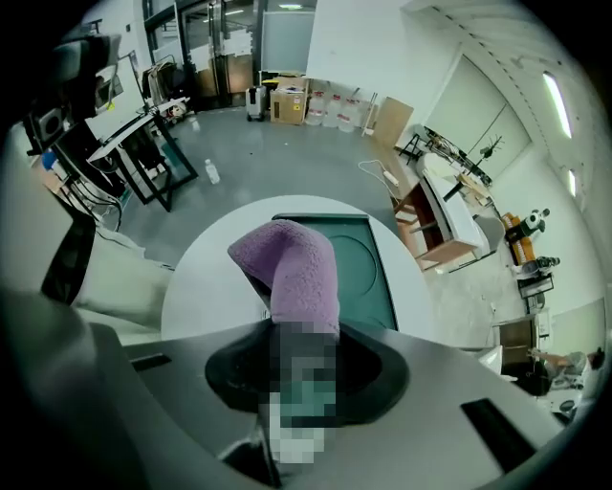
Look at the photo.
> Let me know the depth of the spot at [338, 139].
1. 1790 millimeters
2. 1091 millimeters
1.
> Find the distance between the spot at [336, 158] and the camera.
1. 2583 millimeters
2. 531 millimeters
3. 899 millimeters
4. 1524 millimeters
4.
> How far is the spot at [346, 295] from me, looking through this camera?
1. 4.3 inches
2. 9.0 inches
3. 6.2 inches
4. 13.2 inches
3.
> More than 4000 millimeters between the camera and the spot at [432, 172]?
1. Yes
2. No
2.
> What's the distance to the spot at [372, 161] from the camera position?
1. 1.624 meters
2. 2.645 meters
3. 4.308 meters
1.
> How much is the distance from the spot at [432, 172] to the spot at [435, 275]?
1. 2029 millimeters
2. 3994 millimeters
1.
